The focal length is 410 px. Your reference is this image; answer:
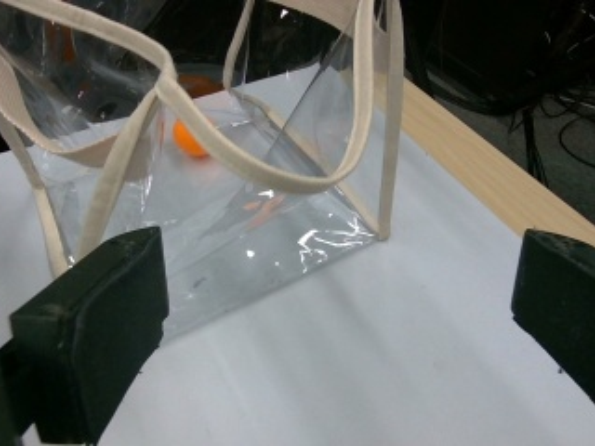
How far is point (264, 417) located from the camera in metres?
0.260

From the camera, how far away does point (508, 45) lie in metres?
1.378

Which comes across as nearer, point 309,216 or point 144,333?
point 144,333

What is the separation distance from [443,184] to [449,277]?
0.108 meters

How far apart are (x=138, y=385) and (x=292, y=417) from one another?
105mm

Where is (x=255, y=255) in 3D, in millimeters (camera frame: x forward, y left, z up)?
(338, 35, -27)

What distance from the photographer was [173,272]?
32.6cm

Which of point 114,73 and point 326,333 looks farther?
point 114,73

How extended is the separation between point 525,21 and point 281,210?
4.484 ft

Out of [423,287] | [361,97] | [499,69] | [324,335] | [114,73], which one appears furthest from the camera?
[499,69]

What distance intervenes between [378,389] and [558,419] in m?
0.119

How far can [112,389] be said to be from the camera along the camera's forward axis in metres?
0.069

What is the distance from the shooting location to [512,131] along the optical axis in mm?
1459

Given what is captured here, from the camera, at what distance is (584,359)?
7.3 cm

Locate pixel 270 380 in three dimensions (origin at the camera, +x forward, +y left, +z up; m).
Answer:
(0.275, 0.018, -0.107)

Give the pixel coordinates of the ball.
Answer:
(185, 140)

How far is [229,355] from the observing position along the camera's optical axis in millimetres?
285

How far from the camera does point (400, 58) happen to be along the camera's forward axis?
23.8 centimetres
